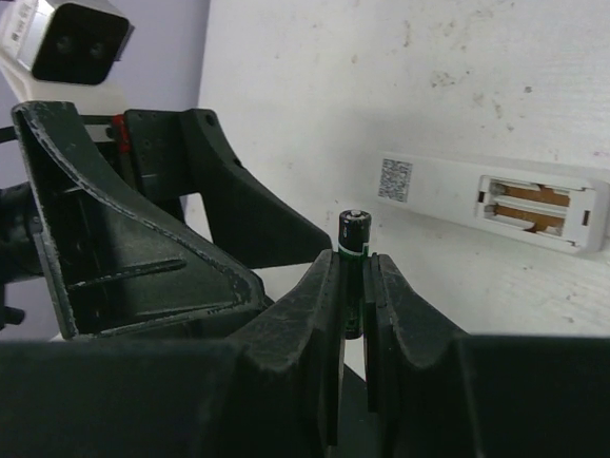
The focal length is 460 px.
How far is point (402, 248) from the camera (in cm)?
32.0
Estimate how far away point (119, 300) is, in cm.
19.6
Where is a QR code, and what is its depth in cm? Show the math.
Pixel: (396, 168)
Edge pixels: (392, 198), (398, 161)
Apparent span = sqrt((398 - 392)^2 + (198 - 161)^2) = 37 px
Actual span: about 2.5 cm
Distance from the camera = focal length * actual span / apparent span = 460 * 2.5 / 37 = 31.1 cm
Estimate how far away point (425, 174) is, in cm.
27.6
